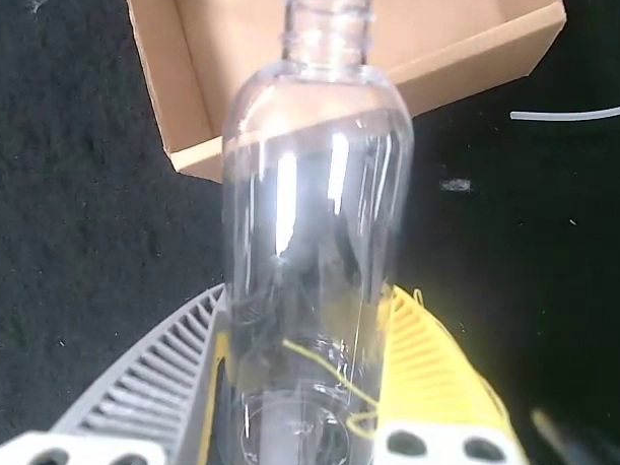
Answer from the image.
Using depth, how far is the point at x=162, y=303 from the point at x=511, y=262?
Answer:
Straight line: 18.0 cm.
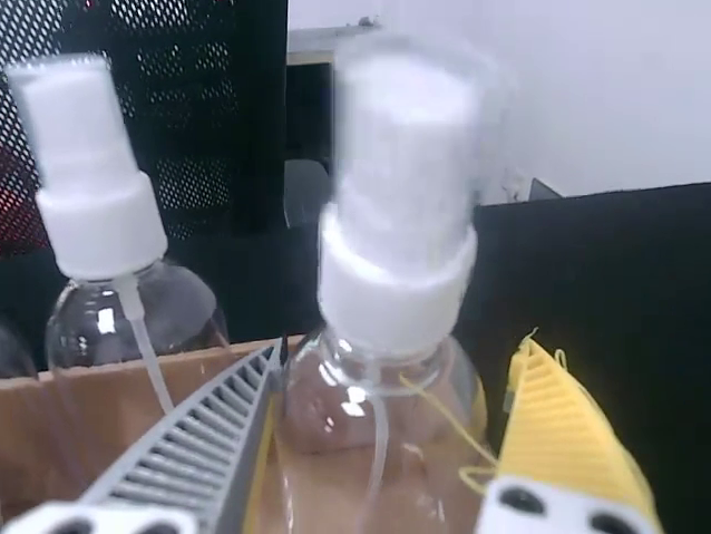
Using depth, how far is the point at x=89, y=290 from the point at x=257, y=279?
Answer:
Straight line: 23.3 cm.
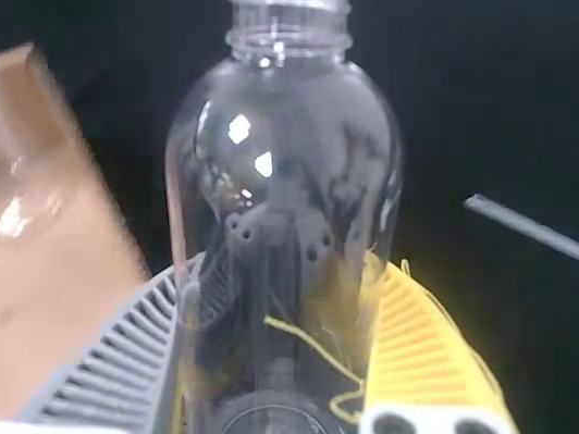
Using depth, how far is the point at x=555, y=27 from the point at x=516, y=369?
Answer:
Straight line: 21.5 cm.
